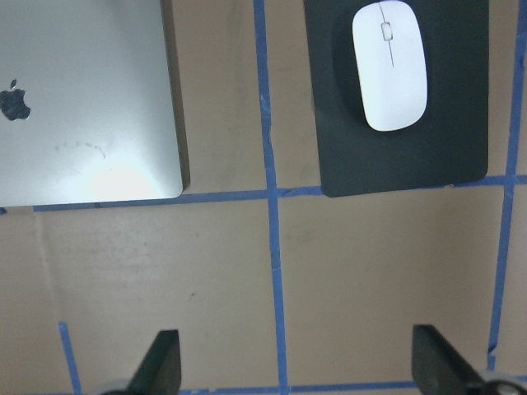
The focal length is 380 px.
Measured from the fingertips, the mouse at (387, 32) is 28 centimeters away.
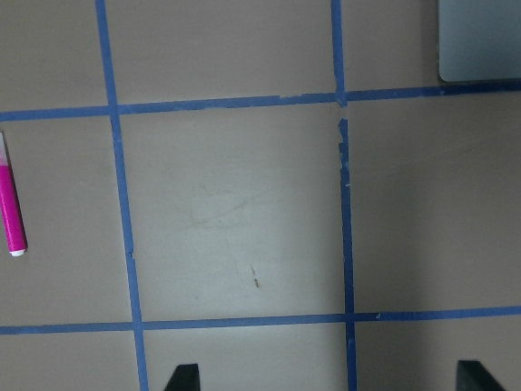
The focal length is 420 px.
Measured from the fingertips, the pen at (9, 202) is 44 centimeters away.
